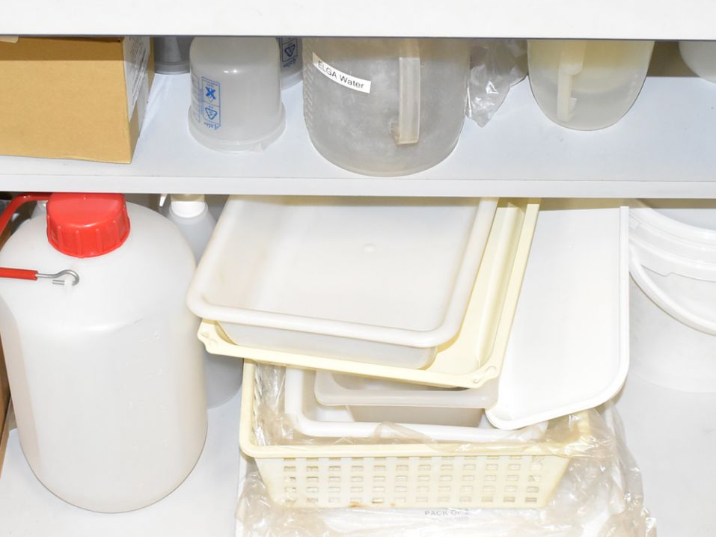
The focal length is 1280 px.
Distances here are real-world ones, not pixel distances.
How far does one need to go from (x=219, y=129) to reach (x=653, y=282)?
1.79 ft

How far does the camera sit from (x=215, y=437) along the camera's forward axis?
147cm

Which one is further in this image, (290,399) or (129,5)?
(290,399)

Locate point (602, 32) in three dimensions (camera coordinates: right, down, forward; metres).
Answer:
(0.18, -0.18, 0.95)

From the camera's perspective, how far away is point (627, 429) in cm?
148

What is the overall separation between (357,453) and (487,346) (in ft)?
0.55

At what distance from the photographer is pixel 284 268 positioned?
133 centimetres

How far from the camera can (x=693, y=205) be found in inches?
56.2

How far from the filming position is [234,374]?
1514 mm

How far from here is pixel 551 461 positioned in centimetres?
131

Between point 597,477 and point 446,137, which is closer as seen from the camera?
point 446,137

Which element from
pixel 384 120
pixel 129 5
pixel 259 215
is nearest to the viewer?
pixel 129 5

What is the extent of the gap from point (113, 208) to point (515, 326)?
18.1 inches

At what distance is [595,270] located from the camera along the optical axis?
55.4 inches

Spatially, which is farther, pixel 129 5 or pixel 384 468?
pixel 384 468

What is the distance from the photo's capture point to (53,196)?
1.23 metres

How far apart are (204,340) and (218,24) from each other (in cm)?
38

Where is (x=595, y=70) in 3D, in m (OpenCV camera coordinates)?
(0.22, -0.18, 1.19)

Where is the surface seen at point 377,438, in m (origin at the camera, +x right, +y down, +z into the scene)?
(0.02, 0.17, 1.30)

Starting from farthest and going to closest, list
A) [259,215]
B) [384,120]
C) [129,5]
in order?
[259,215], [384,120], [129,5]

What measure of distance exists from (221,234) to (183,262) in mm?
47

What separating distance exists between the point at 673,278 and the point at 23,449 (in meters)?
0.74

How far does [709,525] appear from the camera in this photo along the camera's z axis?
4.54 ft
